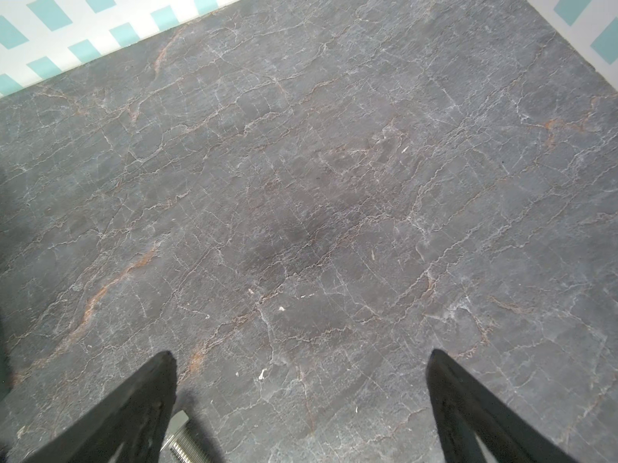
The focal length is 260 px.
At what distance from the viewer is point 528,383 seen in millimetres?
186

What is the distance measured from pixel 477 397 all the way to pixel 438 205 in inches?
7.00

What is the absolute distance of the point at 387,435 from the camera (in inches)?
7.29

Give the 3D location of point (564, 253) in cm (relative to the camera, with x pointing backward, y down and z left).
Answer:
(-20.7, 1.5, -19.6)

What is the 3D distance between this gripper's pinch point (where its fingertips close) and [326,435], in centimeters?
12.8

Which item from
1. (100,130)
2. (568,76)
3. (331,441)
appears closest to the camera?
(331,441)

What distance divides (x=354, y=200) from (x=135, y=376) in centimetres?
19.4

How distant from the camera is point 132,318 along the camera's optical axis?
0.736ft

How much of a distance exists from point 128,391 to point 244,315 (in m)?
0.14

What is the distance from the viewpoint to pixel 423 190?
23.1cm

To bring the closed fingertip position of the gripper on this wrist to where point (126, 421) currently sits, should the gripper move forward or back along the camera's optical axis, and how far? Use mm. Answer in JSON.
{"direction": "back", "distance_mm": 28}

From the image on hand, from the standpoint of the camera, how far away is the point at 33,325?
231 millimetres

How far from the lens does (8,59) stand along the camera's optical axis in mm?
321

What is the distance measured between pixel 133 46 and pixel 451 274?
1.446 feet

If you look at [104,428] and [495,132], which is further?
[495,132]

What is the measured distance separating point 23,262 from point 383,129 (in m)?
0.38

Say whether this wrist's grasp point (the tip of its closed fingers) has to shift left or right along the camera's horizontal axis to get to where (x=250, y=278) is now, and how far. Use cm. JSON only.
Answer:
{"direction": "left", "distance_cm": 4.7}

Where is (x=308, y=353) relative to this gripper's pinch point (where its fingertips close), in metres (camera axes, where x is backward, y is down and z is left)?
(-0.108, 0.041, -0.003)

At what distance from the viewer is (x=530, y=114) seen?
0.24m

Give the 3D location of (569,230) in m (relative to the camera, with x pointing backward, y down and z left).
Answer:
(-0.211, -0.001, -0.205)

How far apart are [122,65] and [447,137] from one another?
389 millimetres

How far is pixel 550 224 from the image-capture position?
21.4 centimetres

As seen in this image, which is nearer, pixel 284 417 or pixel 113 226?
pixel 284 417

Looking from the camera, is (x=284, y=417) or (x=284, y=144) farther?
(x=284, y=144)

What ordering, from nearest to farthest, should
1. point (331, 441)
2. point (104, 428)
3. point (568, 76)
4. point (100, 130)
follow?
point (104, 428) → point (331, 441) → point (568, 76) → point (100, 130)

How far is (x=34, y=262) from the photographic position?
0.816 feet

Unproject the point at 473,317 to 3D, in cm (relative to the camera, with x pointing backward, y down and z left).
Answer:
(-20.1, 6.0, -12.3)
